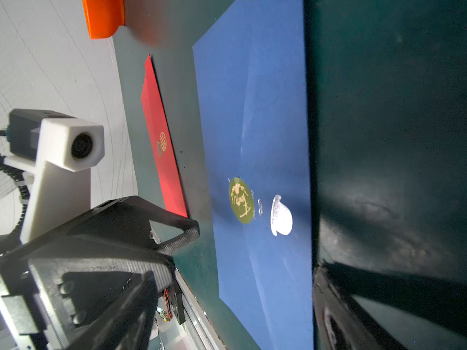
Suppose a robot labels objects in order along a horizontal pass, and the red envelope gets a later label than the green seal. Did it start at the right or left? right
If I pad the canvas so the red envelope ends up centred, which side needs the extra padding, right or left? left
Compared with the green seal, does the red envelope need the focus ring turned more toward infinity? yes
